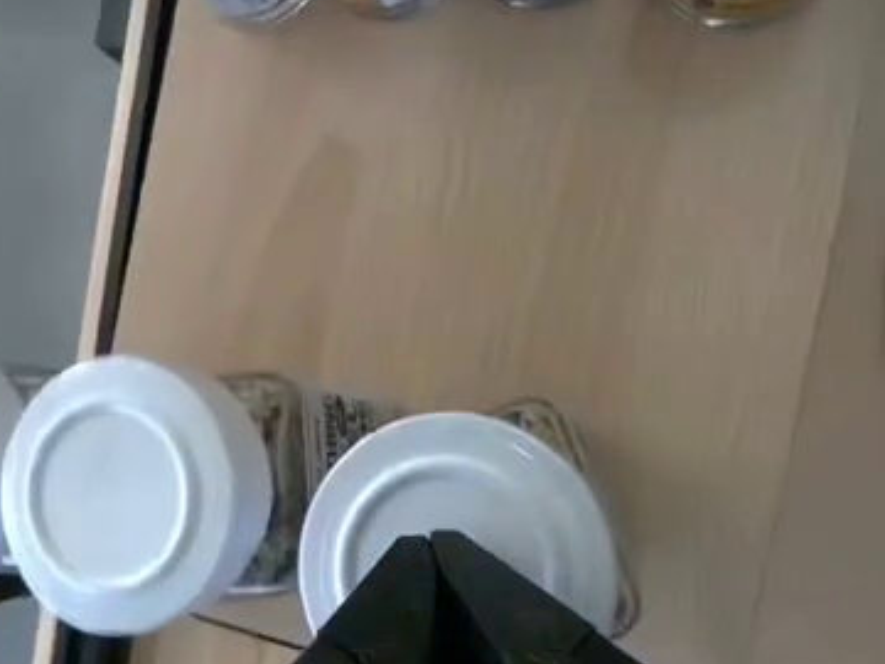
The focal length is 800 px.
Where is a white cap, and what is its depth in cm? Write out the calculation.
Location: (136, 473)
Edge pixels: (136, 360), (136, 633)
Apparent span = 633 - 360 = 273 px
Actual span ~ 4.1 cm
Depth = focal length * actual span / apparent span = 800 * 4.1 / 273 = 12.0 cm
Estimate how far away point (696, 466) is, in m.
0.193
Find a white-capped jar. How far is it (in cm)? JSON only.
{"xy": [451, 470], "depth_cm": 11.1}
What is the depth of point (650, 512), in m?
0.196
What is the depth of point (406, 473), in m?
0.112
